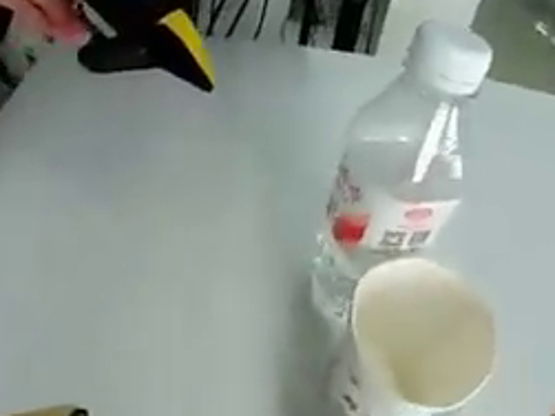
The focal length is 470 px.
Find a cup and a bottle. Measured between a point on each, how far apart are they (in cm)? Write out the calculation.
Cup: pixel (419, 346), depth ≈ 18.7 cm
Bottle: pixel (394, 198), depth ≈ 19.6 cm
Gap across the image ≈ 6.3 cm
Depth gap = 19.6 - 18.7 = 0.9 cm
Distance = √(gap across the image² + depth gap²) = √(6.3² + 0.9²) = 6.4 cm
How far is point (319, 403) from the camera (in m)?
0.241
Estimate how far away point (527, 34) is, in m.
3.011
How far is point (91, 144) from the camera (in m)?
0.347
